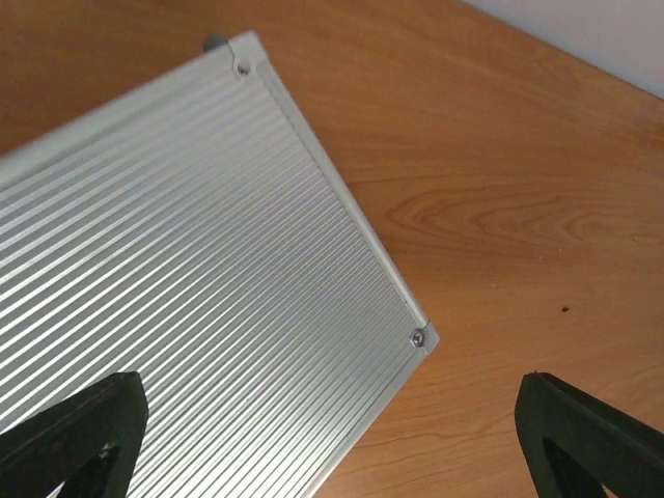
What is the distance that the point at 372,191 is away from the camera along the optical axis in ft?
1.015

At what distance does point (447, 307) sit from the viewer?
34.8 centimetres

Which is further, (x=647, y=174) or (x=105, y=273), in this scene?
(x=647, y=174)

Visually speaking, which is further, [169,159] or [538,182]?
[538,182]

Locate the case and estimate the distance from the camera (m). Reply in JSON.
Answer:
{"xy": [188, 281], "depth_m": 0.178}

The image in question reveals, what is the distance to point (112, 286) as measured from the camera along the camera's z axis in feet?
0.532

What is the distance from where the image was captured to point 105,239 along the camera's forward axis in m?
0.161

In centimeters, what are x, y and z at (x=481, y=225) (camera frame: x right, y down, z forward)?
(14.2, -2.3, 37.4)

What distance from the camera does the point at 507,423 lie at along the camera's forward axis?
0.387 metres

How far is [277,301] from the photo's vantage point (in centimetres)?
20.0

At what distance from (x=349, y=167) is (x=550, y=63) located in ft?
0.983

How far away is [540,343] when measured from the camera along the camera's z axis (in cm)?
41.7

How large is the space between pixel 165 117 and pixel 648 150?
0.644 meters

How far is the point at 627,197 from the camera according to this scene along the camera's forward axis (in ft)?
1.704

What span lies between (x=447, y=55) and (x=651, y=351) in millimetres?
492

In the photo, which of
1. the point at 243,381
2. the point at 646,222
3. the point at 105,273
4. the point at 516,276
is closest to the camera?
the point at 105,273

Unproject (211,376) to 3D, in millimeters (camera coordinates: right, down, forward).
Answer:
(-53, 56, 183)

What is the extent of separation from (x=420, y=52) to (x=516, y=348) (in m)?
0.289
